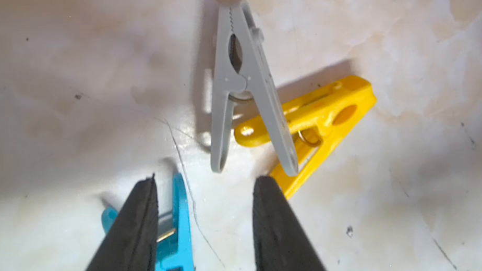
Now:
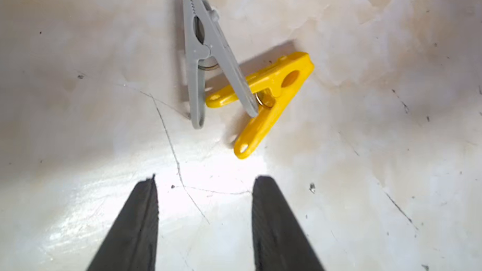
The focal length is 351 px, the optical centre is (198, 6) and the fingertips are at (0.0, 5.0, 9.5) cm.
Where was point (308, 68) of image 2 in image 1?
[368, 102]
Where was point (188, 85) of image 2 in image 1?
[213, 115]
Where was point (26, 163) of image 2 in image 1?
[7, 197]
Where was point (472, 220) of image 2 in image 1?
out of view
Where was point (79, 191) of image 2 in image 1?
[72, 228]
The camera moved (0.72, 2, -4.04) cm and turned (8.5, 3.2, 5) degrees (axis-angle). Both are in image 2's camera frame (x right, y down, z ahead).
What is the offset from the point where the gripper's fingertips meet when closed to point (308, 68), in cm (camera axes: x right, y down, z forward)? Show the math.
In image 1: (368, 102)
Lens distortion: small
Corrected for the turn = (368, 102) rotated by (-8.5, -3.2, -5) degrees = (362, 142)
Parallax in y = 142 - 68 = 74 px
Pixels from centre = 142 - 6 = 136 px
Depth = (focal length * move down - pixels from centre * move ahead) / parallax = (351 * 2 - 136 * (-4.04)) / 74 = (702 - (-549.44)) / 74 = 1251.44 / 74 = 16.9 cm
Right of the camera ≈ 5.3 cm
Down from the camera ≈ 2.8 cm
Offset = (right, down, depth) - fingertips = (5.3, 2.8, 16.9) - (0.0, 5.0, 9.5) = (5.3, -2.2, 7.4) cm
Between the fingers? no
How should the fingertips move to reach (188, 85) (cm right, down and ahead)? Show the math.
In image 1: (213, 115)
Lens distortion: small
Corrected for the turn = (213, 115) rotated by (-8.5, -3.2, -5) degrees = (206, 174)
Parallax in y = 174 - 85 = 89 px
Pixels from centre = 174 - 6 = 168 px
Depth = (focal length * move down - pixels from centre * move ahead) / parallax = (351 * 2 - 168 * (-4.04)) / 89 = (702 - (-678.72)) / 89 = 1380.72 / 89 = 15.5 cm
Right of the camera ≈ -0.4 cm
Down from the camera ≈ 3.3 cm
Offset = (right, down, depth) - fingertips = (-0.4, 3.3, 15.5) - (0.0, 5.0, 9.5) = (-0.4, -1.7, 6.0) cm
Between the fingers? no
